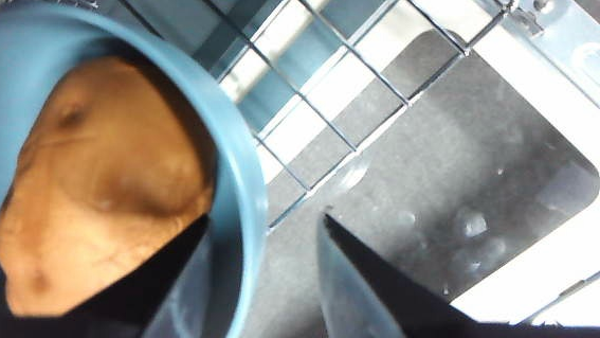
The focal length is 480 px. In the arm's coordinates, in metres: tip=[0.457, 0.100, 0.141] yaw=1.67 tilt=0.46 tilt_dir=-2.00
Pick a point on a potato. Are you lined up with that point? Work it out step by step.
Potato: at (104, 188)
Where the gripper would land: (269, 225)
Error right in the picture ≈ -0.040 m
Error up in the picture ≈ 0.011 m
Picture right, in the arm's axes = (cos(yaw), sin(yaw)) = (cos(1.67), sin(1.67)) = (-0.099, 0.995)
Picture up, in the arm's axes = (-sin(yaw), cos(yaw)) = (-0.995, -0.099)
Move = error right × picture right + error up × picture up = -0.040 × (-0.099, 0.995) + 0.011 × (-0.995, -0.099) = (-0.007, -0.041) m
Target = tip + move = (0.457, 0.100) + (-0.007, -0.041) = (0.450, 0.059) m
Length of the move = √((-0.007)² + (-0.041)²) = 0.042 m
Lined up (within 0.02 m)? 0.042 ≥ 0.02, so no
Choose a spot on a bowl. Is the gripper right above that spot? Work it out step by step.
Bowl: at (241, 167)
Where the gripper would land: (269, 225)
Error right in the picture ≈ -0.003 m
Error up in the picture ≈ 0.018 m
Picture right, in the arm's axes = (cos(yaw), sin(yaw)) = (cos(1.67), sin(1.67)) = (-0.099, 0.995)
Picture up, in the arm's axes = (-sin(yaw), cos(yaw)) = (-0.995, -0.099)
Move = error right × picture right + error up × picture up = -0.003 × (-0.099, 0.995) + 0.018 × (-0.995, -0.099) = (-0.018, -0.005) m
Target = tip + move = (0.457, 0.100) + (-0.018, -0.005) = (0.439, 0.095) m
Length of the move = √((-0.018)² + (-0.005)²) = 0.019 m
Lined up (within 0.02 m)? 0.019 < 0.02, so yes
